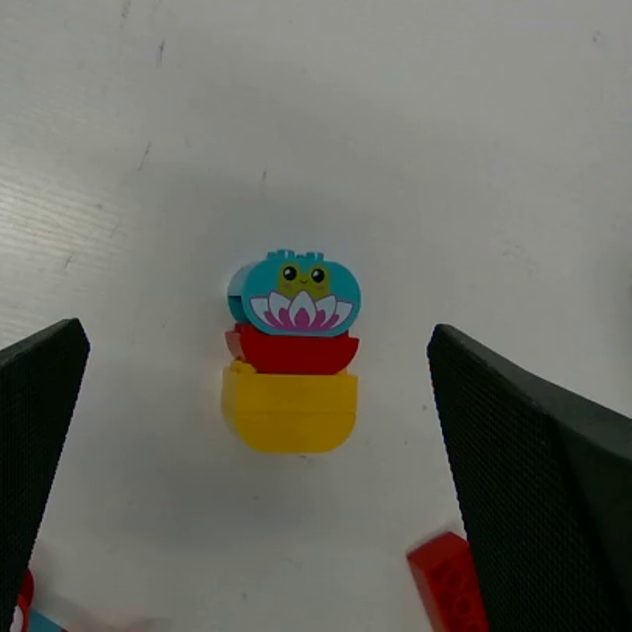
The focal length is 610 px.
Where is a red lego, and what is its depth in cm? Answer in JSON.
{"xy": [274, 355], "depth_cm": 29.8}
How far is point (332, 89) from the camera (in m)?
0.351
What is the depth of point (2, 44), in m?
0.297
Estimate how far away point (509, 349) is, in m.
0.377
